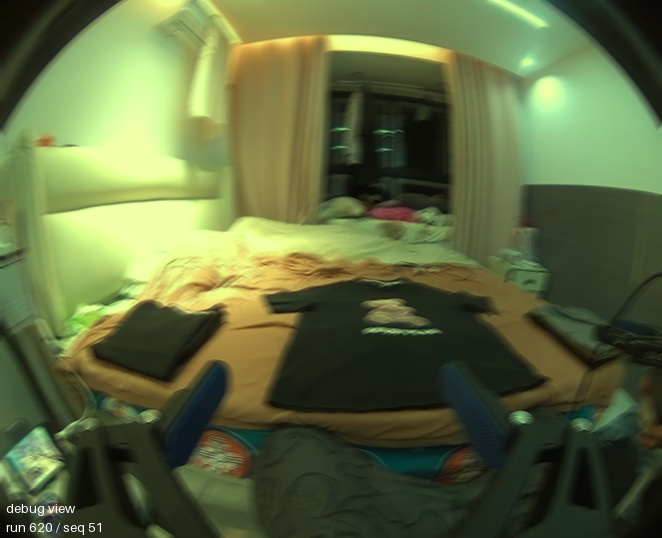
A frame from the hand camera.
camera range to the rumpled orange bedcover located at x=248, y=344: 0.57 m.
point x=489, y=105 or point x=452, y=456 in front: Point x=452, y=456.
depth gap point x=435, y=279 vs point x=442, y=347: 0.55 m.
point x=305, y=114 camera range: 1.56 m.
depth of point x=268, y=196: 1.83 m.
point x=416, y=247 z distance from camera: 1.63 m.
